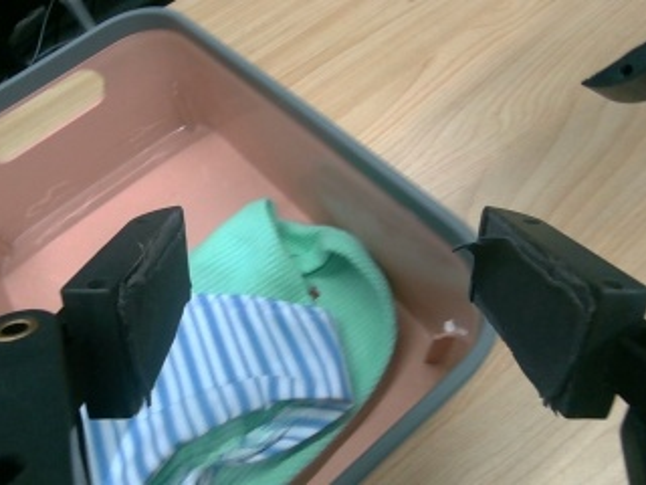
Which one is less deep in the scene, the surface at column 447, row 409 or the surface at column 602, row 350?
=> the surface at column 602, row 350
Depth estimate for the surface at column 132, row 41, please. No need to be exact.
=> 26 cm
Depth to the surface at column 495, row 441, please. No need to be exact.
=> 20 cm
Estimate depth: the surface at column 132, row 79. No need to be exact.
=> 28 cm
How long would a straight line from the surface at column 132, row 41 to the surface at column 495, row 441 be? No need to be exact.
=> 29 cm
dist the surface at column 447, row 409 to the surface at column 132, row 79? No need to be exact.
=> 27 cm
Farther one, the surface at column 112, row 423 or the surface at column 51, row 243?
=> the surface at column 51, row 243
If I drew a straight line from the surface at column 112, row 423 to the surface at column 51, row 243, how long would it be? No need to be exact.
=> 15 cm
